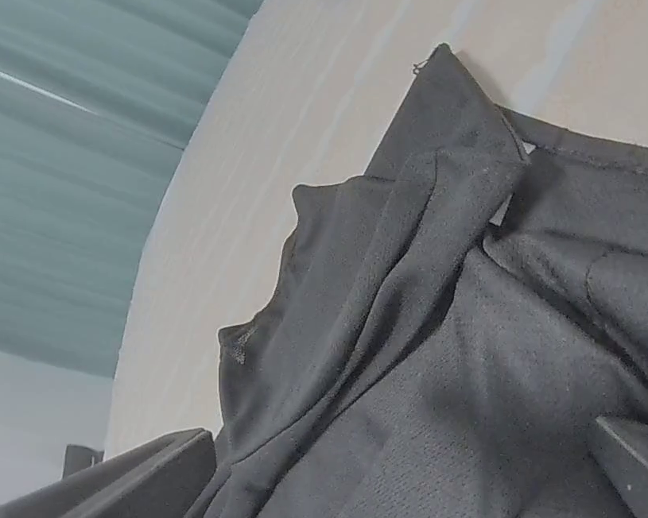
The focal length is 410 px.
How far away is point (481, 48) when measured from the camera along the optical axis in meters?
0.168

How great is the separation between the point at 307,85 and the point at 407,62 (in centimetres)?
17.3

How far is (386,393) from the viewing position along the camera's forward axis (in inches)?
6.28

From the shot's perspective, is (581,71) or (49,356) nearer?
(581,71)

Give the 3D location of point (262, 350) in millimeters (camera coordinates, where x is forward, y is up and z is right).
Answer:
(257, -57, -39)

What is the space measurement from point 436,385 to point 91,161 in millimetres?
1804

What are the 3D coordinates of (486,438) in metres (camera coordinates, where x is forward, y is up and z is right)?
(0.109, -0.053, 0.046)

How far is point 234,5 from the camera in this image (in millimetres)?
1327

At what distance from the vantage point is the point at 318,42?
0.396 meters

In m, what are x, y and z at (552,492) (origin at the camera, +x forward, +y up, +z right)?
(0.088, -0.062, 0.056)

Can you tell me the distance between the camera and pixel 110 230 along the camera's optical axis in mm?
1794

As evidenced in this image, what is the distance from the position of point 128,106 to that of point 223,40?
44.8 centimetres

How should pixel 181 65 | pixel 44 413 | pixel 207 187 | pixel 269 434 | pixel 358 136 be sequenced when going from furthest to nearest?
pixel 44 413 > pixel 181 65 > pixel 207 187 > pixel 358 136 > pixel 269 434

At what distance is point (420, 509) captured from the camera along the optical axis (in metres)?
0.117

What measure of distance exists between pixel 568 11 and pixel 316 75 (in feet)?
0.883

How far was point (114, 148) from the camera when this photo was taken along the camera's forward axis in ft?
5.129

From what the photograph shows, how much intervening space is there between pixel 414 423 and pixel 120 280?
6.980 feet

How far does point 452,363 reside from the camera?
0.129 meters

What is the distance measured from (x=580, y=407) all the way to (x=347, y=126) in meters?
0.227

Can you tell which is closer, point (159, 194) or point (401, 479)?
point (401, 479)

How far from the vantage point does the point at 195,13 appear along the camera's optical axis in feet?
4.313

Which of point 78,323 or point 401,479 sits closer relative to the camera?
point 401,479

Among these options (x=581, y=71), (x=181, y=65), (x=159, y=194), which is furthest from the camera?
(x=159, y=194)
